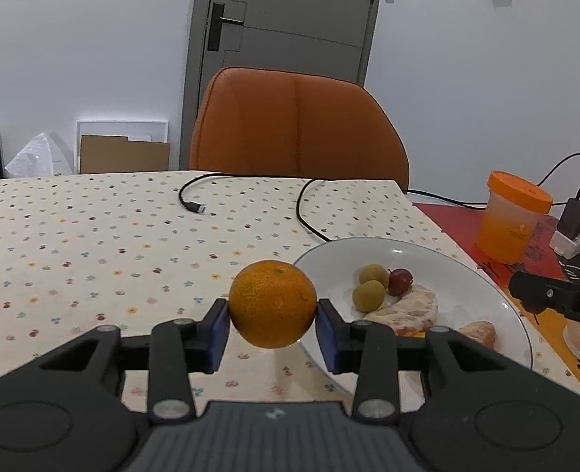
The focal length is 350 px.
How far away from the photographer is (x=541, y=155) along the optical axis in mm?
750

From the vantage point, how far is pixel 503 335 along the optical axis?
251mm

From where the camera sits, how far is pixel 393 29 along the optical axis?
136.5cm

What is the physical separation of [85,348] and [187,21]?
1630 millimetres

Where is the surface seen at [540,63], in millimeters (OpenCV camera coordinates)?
(697, -461, 691)

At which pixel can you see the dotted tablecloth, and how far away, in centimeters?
[67, 248], 29.2 centimeters

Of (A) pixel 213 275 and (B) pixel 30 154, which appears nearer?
(A) pixel 213 275

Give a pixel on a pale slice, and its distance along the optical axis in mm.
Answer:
(408, 308), 273 mm

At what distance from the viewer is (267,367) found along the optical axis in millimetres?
226

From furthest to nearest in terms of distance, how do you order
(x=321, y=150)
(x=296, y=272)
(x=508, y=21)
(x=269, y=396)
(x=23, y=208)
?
1. (x=508, y=21)
2. (x=321, y=150)
3. (x=23, y=208)
4. (x=269, y=396)
5. (x=296, y=272)

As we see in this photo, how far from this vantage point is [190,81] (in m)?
1.445

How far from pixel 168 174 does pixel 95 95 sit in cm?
127.3

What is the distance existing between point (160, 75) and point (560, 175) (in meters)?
1.585

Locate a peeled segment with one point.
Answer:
(478, 329)

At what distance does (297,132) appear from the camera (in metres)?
0.677

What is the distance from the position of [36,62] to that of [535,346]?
1.916 metres

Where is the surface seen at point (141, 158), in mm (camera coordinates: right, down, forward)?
(-688, -355, 1502)

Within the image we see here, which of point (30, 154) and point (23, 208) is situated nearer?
point (23, 208)

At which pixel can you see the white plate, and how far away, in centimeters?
(468,292), 30.0 centimeters

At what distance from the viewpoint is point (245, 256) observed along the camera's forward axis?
0.339m

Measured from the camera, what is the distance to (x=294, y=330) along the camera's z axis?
13.9cm
